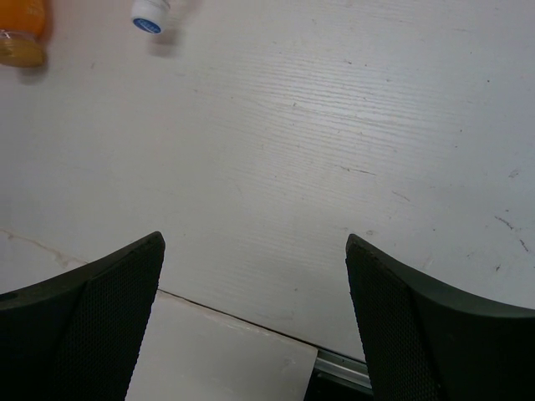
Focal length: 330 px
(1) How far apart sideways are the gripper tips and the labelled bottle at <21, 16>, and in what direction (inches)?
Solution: Probably 9.3 inches to the left.
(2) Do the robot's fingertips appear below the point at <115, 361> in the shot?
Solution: No.
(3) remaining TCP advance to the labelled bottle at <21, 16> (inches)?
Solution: Roughly 10.3 inches ahead of the tips.
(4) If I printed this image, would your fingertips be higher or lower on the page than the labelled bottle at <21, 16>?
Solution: The fingertips are lower in the image.
